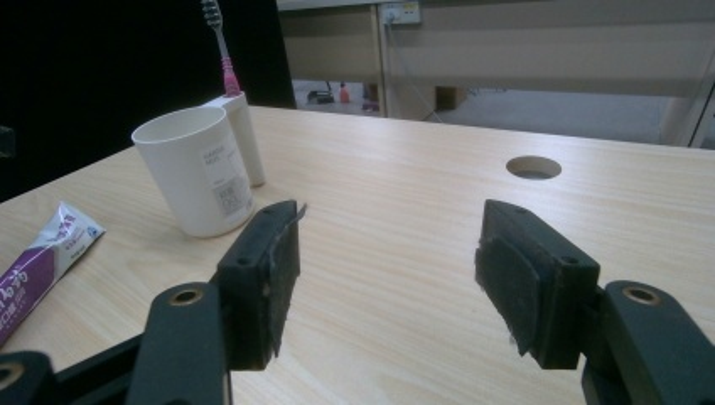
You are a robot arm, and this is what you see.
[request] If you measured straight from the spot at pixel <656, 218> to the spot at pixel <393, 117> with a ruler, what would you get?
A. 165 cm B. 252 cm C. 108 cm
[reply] A
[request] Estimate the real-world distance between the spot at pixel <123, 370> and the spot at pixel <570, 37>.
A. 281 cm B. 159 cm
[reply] B
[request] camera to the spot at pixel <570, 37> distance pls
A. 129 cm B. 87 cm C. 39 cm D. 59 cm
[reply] A
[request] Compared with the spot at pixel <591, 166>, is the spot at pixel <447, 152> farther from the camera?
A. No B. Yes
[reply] B
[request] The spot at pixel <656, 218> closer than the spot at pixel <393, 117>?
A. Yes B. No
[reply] A
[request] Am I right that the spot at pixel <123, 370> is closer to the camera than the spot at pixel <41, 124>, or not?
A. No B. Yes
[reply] B
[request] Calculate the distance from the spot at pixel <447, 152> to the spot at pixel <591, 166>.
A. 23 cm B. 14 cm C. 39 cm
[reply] B
